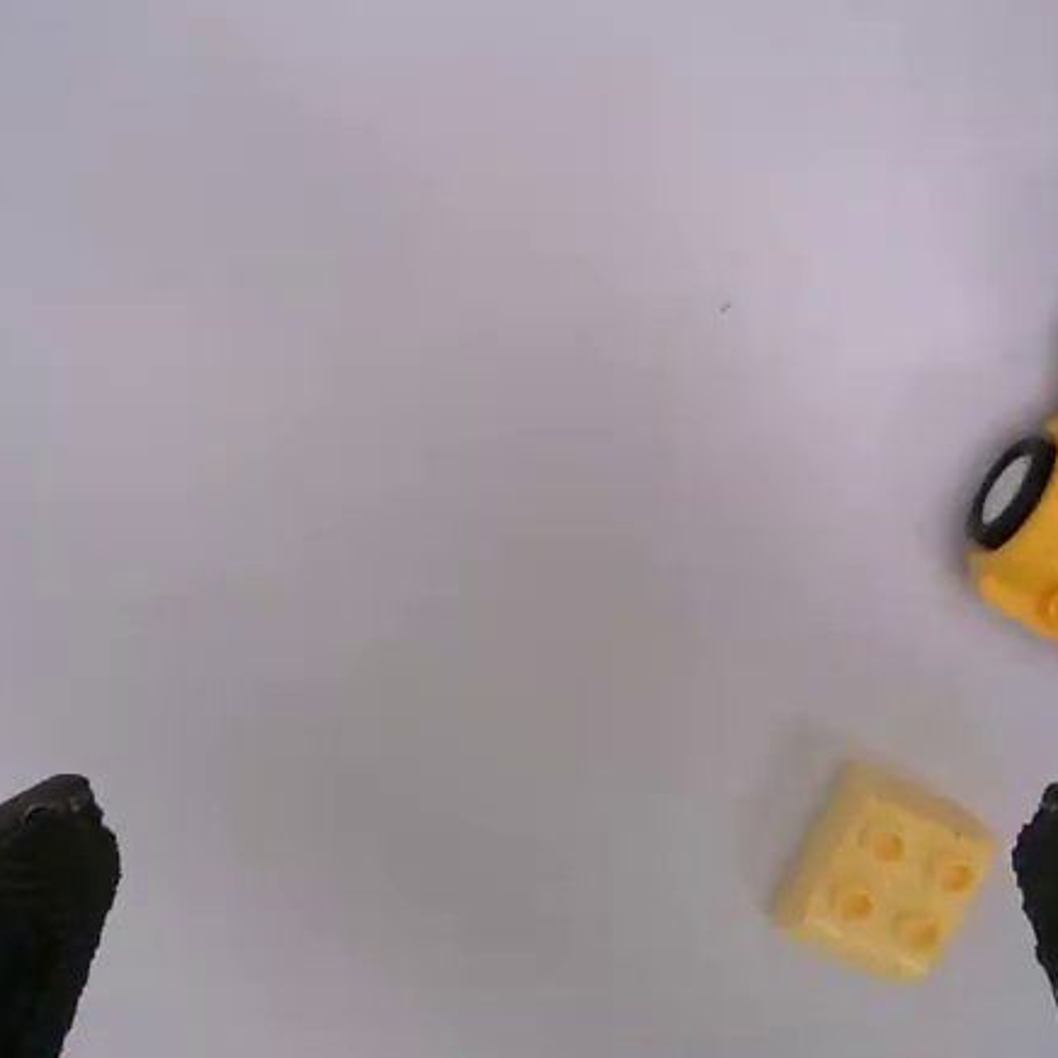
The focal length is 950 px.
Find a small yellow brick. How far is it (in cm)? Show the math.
Pixel: (894, 860)
Endpoints: (842, 959), (930, 795)
Span in the image = √((930 − 842)² + (959 − 795)²) = 186 px
True span ≈ 4.3 cm
Distance from the camera = focal length × true span / span in the image = 950 × 4.3 / 186 = 22.0 cm
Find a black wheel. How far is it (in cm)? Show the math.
Pixel: (1013, 484)
Endpoints: (983, 547), (1039, 435)
Span in the image = √((1039 − 983)² + (547 − 435)²) = 125 px
True span ≈ 2.8 cm
Distance from the camera = focal length × true span / span in the image = 950 × 2.8 / 125 = 21.3 cm
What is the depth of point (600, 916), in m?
0.248
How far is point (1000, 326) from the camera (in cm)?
21.1
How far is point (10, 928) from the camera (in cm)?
7.9
